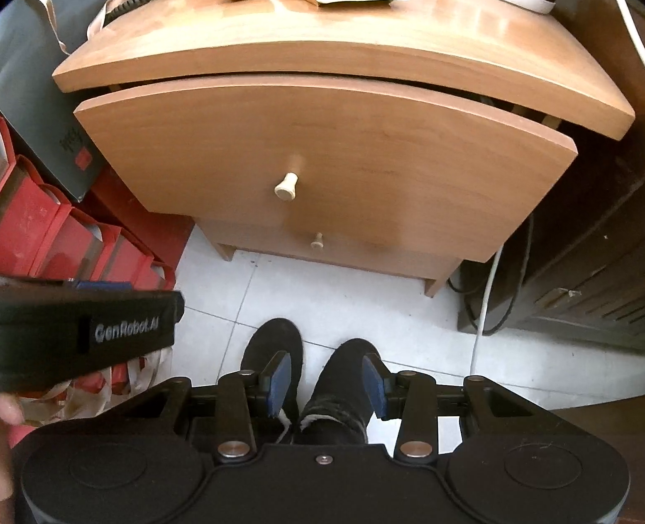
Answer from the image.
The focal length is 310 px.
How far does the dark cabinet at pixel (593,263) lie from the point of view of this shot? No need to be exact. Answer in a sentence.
I'd estimate 23 centimeters.

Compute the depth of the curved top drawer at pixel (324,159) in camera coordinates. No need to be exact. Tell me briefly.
About 20 centimeters from the camera.

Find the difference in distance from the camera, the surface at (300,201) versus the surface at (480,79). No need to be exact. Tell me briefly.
By about 12 centimeters.

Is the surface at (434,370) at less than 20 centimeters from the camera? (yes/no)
No

